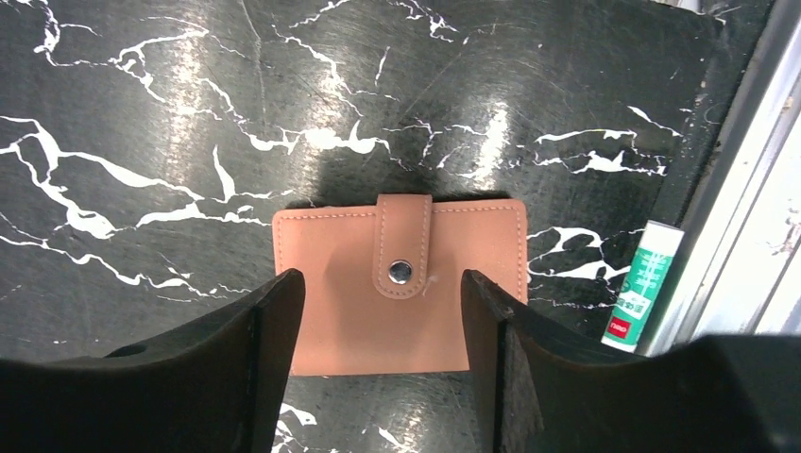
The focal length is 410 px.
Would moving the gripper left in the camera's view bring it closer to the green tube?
no
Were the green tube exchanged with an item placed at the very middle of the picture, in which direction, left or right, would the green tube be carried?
left
